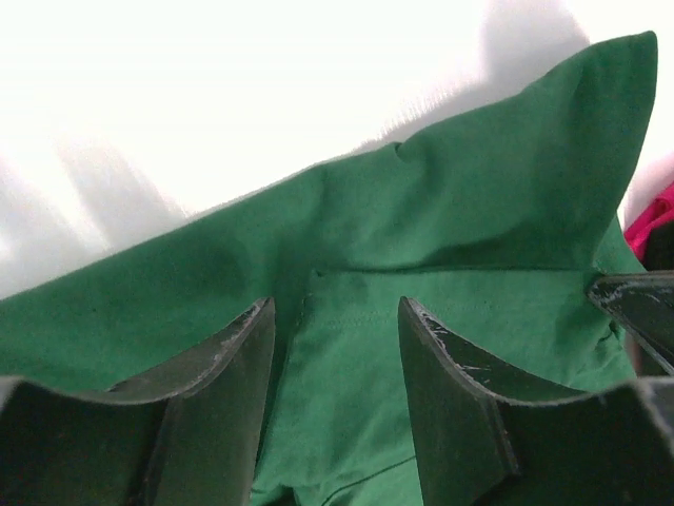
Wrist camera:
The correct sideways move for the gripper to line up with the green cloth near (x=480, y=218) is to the right.
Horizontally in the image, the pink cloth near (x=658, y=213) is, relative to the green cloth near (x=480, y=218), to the right.
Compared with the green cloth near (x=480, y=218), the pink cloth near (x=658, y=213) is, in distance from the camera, farther.
